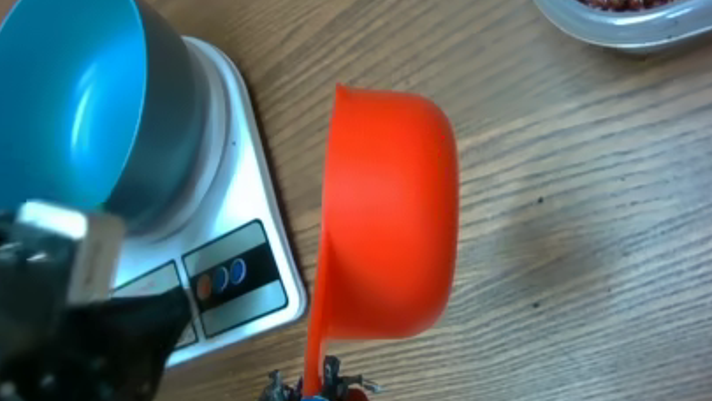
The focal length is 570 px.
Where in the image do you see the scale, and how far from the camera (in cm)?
[234, 173], 35.2 cm

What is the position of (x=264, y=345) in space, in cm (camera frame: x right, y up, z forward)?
(-5.7, -9.0, 35.1)

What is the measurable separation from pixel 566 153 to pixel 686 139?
5.1 centimetres

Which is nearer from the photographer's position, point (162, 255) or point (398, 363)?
point (398, 363)

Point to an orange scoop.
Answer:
(387,210)

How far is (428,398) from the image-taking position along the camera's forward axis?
299 mm

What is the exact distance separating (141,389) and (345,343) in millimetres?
114

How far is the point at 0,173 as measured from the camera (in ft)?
1.181

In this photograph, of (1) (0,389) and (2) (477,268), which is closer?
(1) (0,389)

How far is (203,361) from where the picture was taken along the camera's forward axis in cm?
37.1

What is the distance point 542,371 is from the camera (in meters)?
0.275

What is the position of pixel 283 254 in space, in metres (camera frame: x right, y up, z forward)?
(-0.042, -0.031, 0.332)

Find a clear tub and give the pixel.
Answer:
(617, 21)

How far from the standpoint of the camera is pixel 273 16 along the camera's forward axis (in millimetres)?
386

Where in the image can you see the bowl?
[62,87]

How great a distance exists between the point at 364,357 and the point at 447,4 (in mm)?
204

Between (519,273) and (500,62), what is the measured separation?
0.111 m

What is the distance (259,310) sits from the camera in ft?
1.109

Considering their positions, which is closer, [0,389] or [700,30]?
[700,30]

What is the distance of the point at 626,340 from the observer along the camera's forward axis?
0.261 m

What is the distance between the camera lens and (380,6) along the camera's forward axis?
1.139 feet
